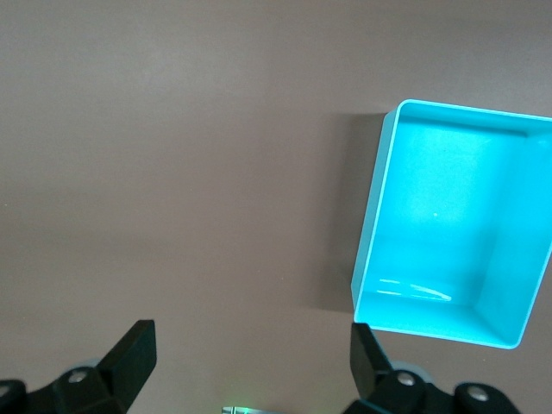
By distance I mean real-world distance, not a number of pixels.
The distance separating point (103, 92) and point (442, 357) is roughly 730 mm.
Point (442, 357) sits 594 mm from the camera.
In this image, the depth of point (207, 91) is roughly 515 mm.
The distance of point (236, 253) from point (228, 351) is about 196 mm.
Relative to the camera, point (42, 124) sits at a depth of 541 mm.
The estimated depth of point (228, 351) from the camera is 618 mm.
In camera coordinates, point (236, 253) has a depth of 572 mm.
